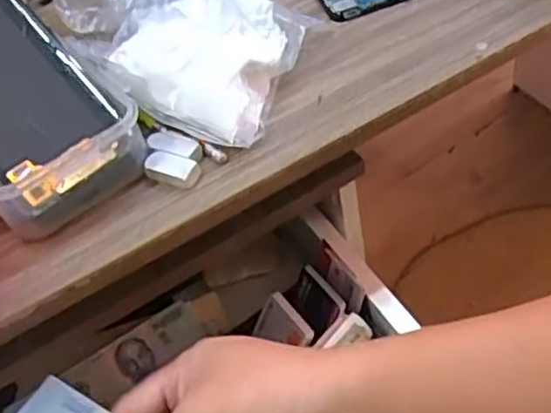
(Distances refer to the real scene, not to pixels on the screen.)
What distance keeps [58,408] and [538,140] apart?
1.184m

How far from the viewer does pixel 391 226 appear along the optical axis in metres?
1.230

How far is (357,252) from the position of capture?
579mm

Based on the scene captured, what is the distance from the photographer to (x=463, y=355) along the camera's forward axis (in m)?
0.366

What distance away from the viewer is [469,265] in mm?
1141

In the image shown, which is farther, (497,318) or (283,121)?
(283,121)

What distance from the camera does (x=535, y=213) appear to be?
1224mm

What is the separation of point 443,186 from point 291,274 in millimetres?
716

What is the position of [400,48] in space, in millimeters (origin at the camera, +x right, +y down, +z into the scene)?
(90, -113, 470)

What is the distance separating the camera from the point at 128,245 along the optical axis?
408mm

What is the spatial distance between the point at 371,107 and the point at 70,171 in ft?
0.616

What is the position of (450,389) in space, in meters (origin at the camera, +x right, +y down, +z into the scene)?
(0.096, 0.100, 0.366)

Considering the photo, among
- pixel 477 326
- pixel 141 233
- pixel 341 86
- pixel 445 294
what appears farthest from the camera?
pixel 445 294

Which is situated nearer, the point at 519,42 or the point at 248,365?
the point at 248,365

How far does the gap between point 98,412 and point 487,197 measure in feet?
3.306

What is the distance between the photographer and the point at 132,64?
43.2 cm

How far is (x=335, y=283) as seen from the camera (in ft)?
1.875

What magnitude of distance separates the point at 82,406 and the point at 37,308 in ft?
0.197

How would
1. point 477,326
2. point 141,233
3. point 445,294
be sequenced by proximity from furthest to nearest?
1. point 445,294
2. point 141,233
3. point 477,326

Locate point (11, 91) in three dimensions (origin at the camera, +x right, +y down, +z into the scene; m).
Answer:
(-0.152, -0.069, 0.428)

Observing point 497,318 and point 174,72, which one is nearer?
point 497,318

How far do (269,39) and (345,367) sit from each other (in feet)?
0.741

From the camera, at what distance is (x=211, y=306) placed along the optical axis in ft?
2.022
